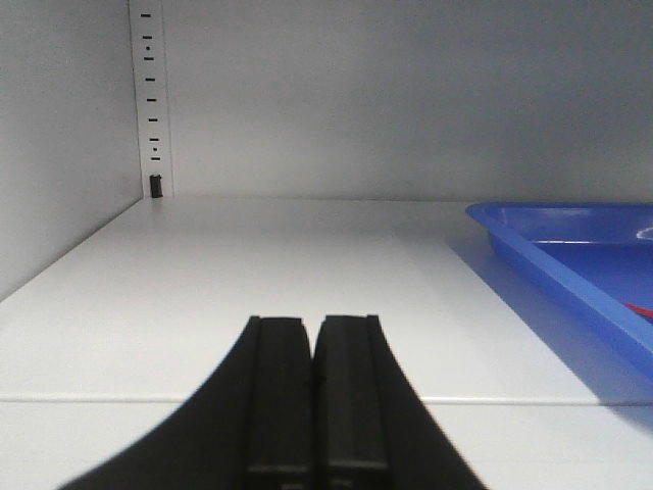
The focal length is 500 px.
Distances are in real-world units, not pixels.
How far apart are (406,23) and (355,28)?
50 mm

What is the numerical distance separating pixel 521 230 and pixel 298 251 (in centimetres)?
17.2

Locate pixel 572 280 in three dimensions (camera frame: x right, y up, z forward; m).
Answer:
(0.129, -0.029, 0.252)

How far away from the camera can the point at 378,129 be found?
1.730 feet

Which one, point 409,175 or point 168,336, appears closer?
point 168,336

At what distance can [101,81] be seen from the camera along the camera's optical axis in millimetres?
420

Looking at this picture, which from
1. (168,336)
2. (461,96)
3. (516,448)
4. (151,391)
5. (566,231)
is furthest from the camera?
(461,96)

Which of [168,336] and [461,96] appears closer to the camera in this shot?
[168,336]

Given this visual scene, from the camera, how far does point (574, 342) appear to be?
0.250 m

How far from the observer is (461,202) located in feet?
1.774

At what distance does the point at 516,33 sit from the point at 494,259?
0.265m

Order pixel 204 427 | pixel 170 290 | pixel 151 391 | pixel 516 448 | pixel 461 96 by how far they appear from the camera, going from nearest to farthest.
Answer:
1. pixel 204 427
2. pixel 516 448
3. pixel 151 391
4. pixel 170 290
5. pixel 461 96

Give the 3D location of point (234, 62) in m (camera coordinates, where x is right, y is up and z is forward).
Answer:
(-0.080, 0.159, 0.503)

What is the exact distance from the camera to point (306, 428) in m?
0.074

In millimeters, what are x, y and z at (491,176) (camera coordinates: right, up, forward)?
(192, 49, 546)

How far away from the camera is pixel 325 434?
7.2 centimetres

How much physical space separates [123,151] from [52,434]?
33.8 cm

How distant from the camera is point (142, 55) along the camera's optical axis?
49.6 cm

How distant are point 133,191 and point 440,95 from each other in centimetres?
32.5

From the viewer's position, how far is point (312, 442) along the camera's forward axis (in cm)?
7.2

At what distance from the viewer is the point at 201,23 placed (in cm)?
49.1

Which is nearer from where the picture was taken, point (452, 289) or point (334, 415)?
point (334, 415)

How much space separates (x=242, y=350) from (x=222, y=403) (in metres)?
0.016
